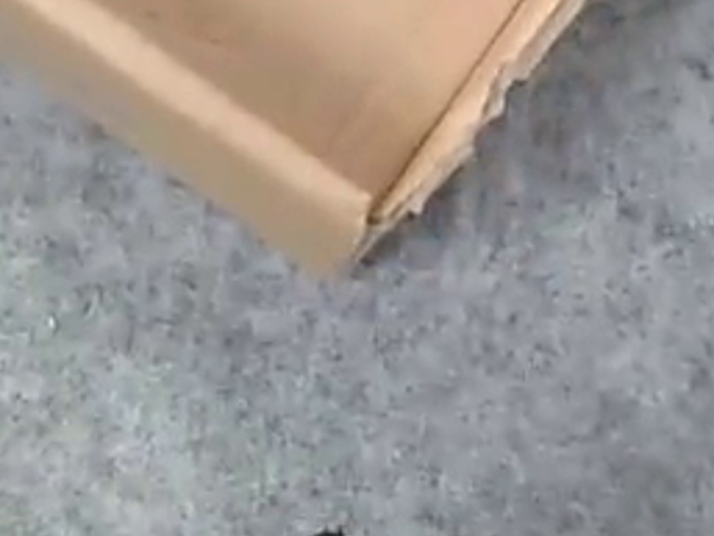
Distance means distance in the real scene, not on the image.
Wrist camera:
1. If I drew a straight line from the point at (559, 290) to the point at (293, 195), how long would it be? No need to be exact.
The direct distance between the point at (559, 290) and the point at (293, 195) works out to 7 cm.
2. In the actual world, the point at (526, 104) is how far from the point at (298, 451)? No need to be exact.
Straight-line distance, the point at (526, 104) to the point at (298, 451): 7 cm.
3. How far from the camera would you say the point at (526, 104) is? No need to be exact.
The range from the camera to the point at (526, 104) is 21 cm.
